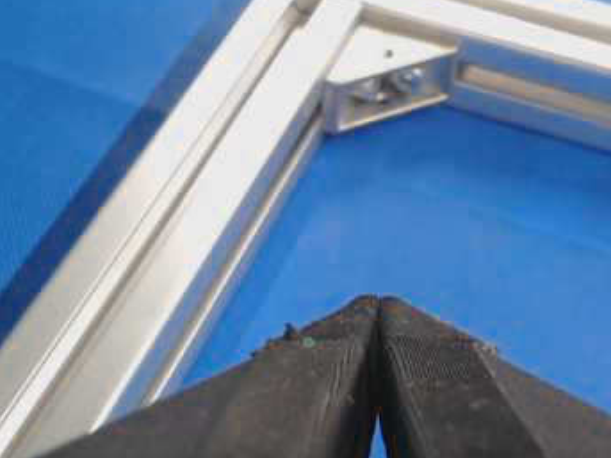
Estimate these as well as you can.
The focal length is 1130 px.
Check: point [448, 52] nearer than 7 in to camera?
No

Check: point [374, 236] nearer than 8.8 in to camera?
No

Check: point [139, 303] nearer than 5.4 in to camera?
No

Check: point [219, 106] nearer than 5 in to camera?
No

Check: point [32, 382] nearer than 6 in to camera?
No

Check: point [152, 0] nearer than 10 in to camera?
No

